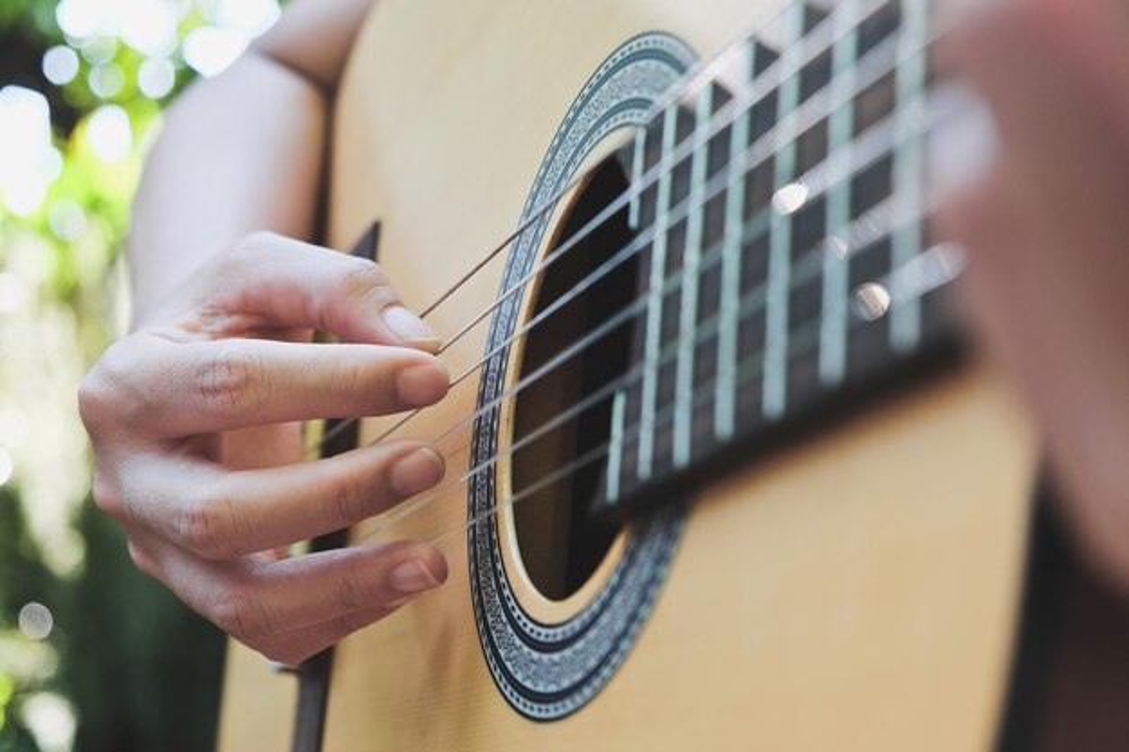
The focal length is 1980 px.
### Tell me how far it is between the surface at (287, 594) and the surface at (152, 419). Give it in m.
0.042

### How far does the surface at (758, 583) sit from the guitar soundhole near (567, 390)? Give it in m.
0.104

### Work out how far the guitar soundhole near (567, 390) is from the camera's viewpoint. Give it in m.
0.375

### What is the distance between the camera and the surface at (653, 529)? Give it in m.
0.299

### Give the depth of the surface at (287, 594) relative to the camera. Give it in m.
0.378

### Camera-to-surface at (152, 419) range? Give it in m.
0.379

